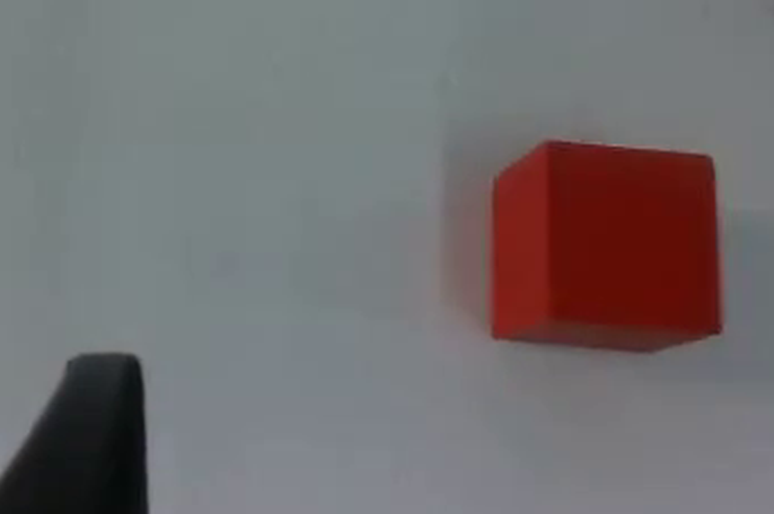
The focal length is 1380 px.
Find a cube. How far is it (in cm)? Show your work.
Pixel: (603, 244)
Opposite edges: (488, 245), (718, 245)
Size in the image = 718 - 488 = 230 px
Real size: about 6.7 cm
Depth = focal length * real size / size in the image = 1380 * 6.7 / 230 = 40.2 cm
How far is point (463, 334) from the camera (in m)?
0.406
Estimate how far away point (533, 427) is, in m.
0.399
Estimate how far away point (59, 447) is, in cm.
12.8
